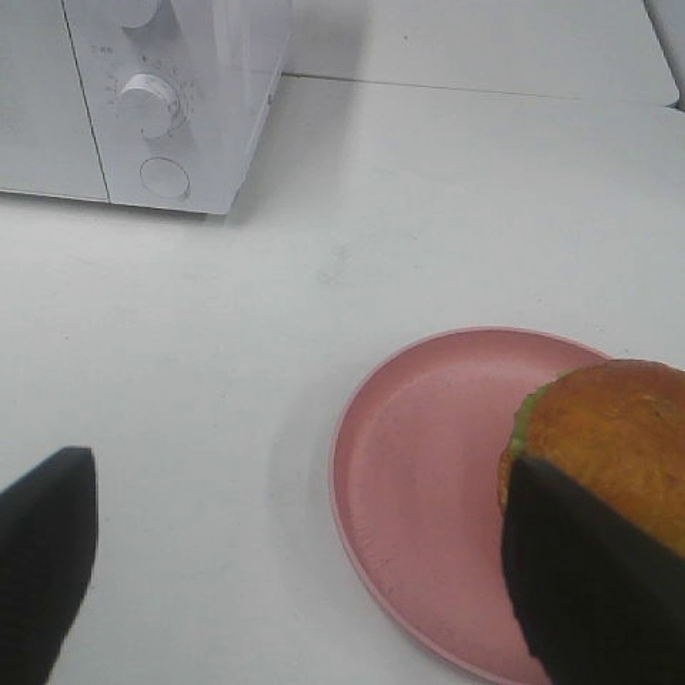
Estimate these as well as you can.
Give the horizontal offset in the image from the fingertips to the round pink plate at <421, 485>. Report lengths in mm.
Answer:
Right: 65 millimetres
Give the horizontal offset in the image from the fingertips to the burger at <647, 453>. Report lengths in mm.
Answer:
Right: 143 millimetres
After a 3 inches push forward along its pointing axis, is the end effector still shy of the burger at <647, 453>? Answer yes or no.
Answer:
Yes
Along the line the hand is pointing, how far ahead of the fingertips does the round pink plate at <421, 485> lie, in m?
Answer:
Approximately 0.224 metres
